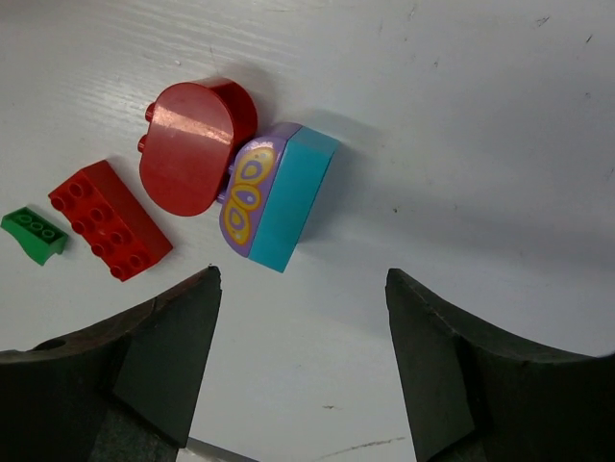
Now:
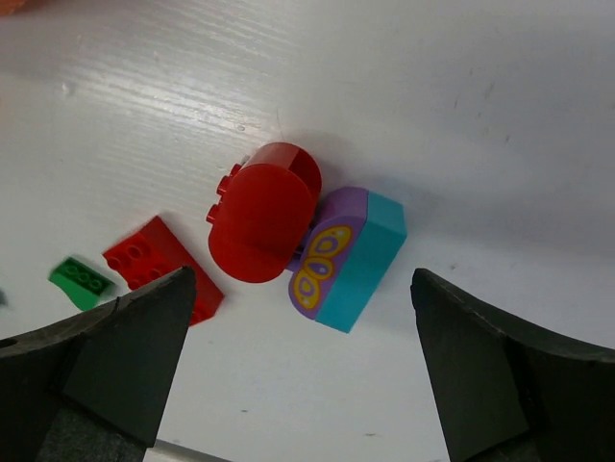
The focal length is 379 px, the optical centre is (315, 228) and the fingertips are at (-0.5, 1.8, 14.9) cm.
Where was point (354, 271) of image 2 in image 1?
[281, 200]
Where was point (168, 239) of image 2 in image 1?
[112, 180]
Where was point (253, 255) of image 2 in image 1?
[182, 184]
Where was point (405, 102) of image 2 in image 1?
[332, 29]
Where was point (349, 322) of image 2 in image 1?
[282, 260]
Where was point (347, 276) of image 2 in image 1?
[275, 206]
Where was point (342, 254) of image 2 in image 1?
[267, 180]
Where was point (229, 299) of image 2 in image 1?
[176, 250]
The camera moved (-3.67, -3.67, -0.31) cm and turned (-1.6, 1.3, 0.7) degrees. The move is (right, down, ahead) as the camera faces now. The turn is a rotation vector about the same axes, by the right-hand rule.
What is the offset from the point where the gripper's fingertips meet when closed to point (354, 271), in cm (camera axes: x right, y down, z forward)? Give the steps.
In image 1: (281, 200)
Lens distortion: small
Corrected for the turn = (281, 200) rotated by (1.6, -1.3, -0.7) degrees = (272, 190)
Disparity in x = 272 − 354 = -82 px
Pixels from centre = 272 − 315 = -43 px
Depth = (focal length × move right − pixels from centre × move ahead) ÷ disparity = (379 × (-3.67) − (-43) × (-0.31)) ÷ (-82) = (-1390.93 − 13.33) ÷ (-82) = -1404.26 ÷ (-82) = 17.1 cm
Right of the camera = (x − centre x) × depth ÷ focal length = (354 − 315) × 17.1 ÷ 379 = 1.8 cm
Down from the camera = (y − centre y) × depth ÷ focal length = (271 − 228) × 17.1 ÷ 379 = 1.9 cm
From the fingertips = (right, down, depth) − fingertips = (1.8, 1.9, 17.1) − (-0.5, 1.8, 14.9) = (2.3, 0.1, 2.2) cm
Would the fingertips close on that exact spot? maybe
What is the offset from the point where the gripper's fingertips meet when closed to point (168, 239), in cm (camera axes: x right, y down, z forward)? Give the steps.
In image 1: (112, 180)
Lens distortion: small
Corrected for the turn = (112, 180) rotated by (1.6, -1.3, -0.7) degrees = (99, 171)
Disparity in x = 99 − 168 = -69 px
Pixels from centre = 99 − 315 = -216 px
Depth = (focal length × move right − pixels from centre × move ahead) ÷ disparity = (379 × (-3.67) − (-216) × (-0.31)) ÷ (-69) = (-1390.93 − 66.96) ÷ (-69) = -1457.89 ÷ (-69) = 21.1 cm
Right of the camera = (x − centre x) × depth ÷ focal length = (168 − 315) × 21.1 ÷ 379 = -8.2 cm
Down from the camera = (y − centre y) × depth ÷ focal length = (239 − 228) × 21.1 ÷ 379 = 0.6 cm
From the fingertips = (right, down, depth) − fingertips = (-8.2, 0.6, 21.1) − (-0.5, 1.8, 14.9) = (-7.7, -1.2, 6.2) cm
Would the fingertips close on that exact spot? no
